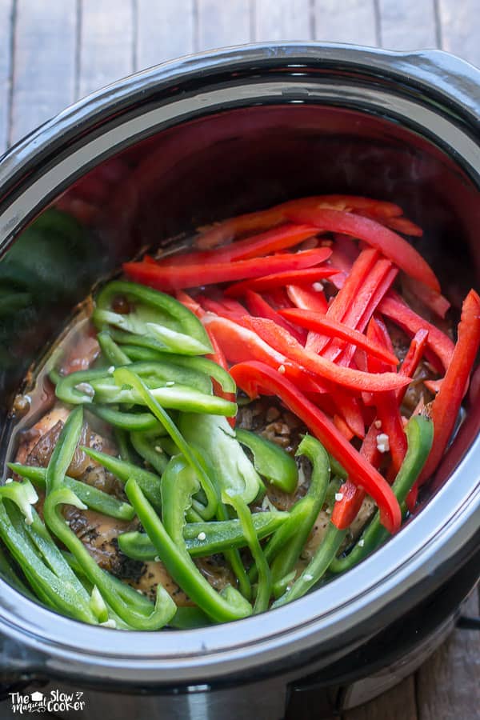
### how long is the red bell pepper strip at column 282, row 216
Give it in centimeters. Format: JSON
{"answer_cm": 9.8}

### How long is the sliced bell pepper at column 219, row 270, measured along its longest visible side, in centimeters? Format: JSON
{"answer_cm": 9.1}

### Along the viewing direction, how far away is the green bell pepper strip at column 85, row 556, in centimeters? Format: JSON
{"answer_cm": 48.3}

